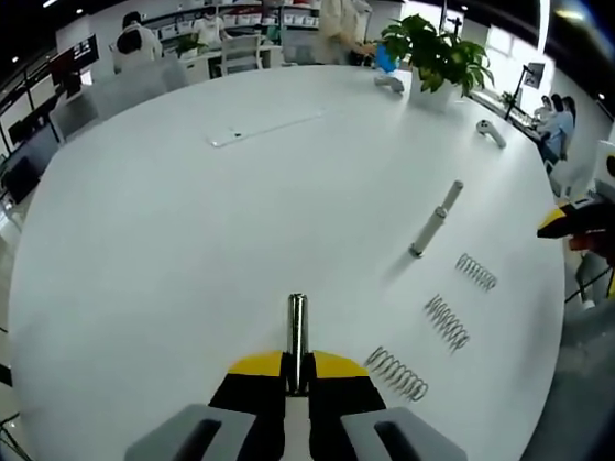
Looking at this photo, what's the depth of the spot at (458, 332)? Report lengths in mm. Looks like 160 millimeters.
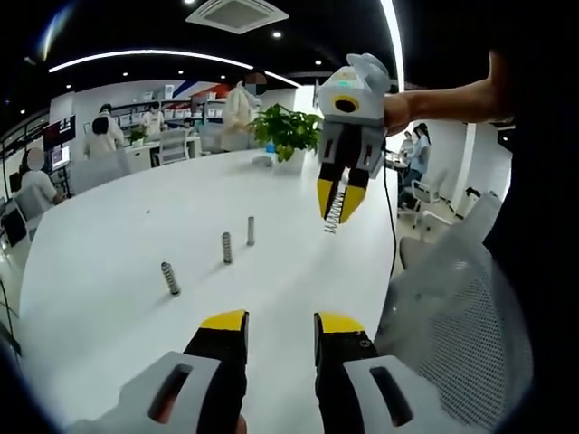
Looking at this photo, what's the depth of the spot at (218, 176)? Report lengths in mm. Looks like 759 millimeters.
